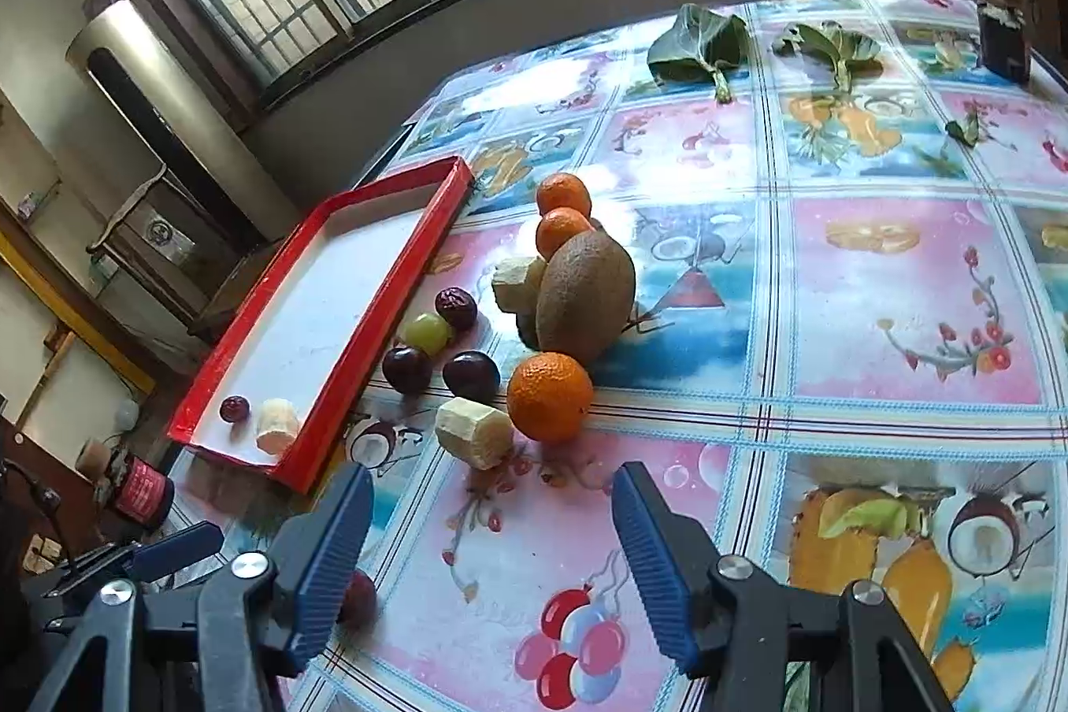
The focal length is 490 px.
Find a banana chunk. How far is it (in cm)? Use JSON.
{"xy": [471, 430], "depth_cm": 19.3}
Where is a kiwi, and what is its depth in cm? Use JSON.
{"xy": [589, 277], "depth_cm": 19.6}
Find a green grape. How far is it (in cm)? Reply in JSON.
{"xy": [427, 331], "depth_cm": 26.7}
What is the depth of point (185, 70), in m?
1.435
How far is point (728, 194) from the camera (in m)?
0.240
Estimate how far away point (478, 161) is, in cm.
42.7
